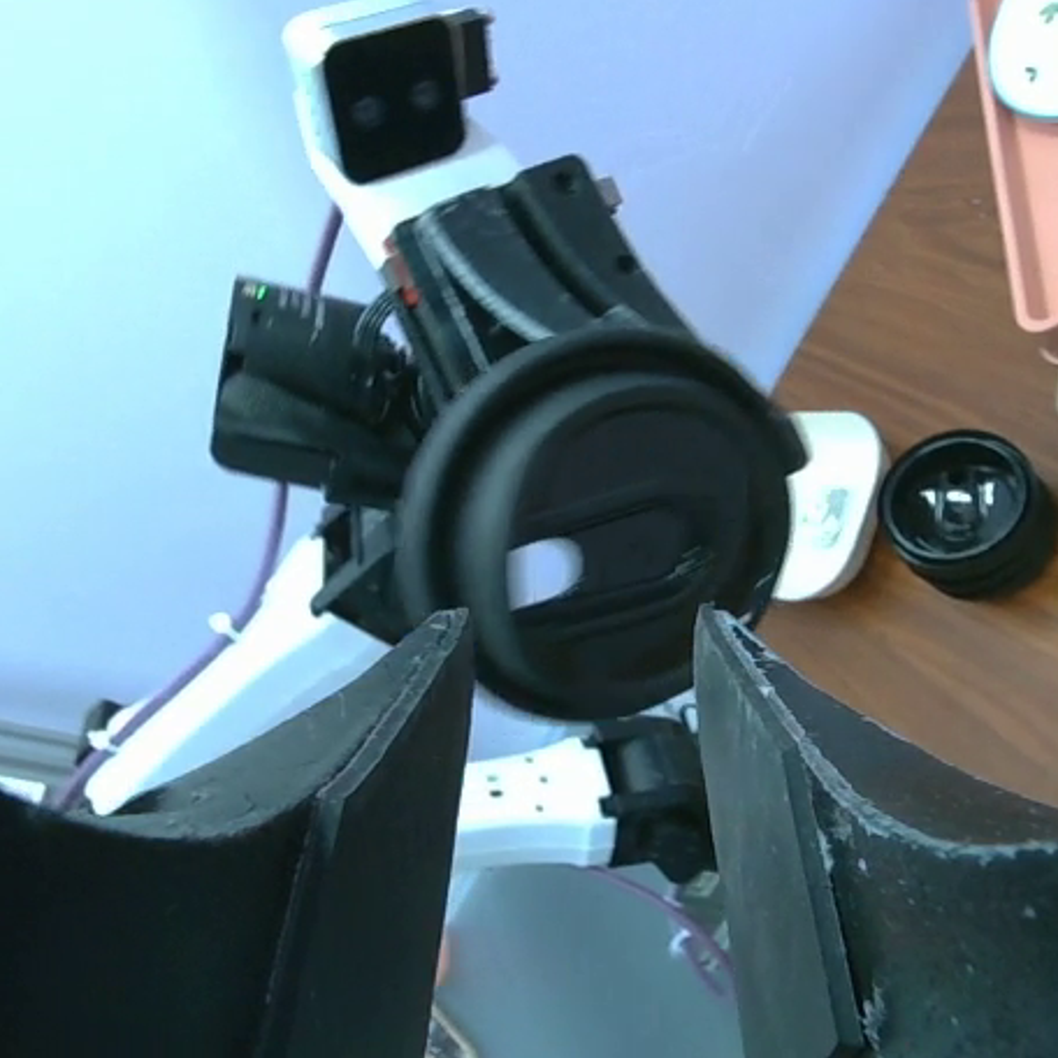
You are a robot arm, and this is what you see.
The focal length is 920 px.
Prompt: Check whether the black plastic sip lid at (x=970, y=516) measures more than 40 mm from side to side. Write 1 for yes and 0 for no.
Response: 1

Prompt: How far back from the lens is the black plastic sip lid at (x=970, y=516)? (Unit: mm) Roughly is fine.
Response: 530

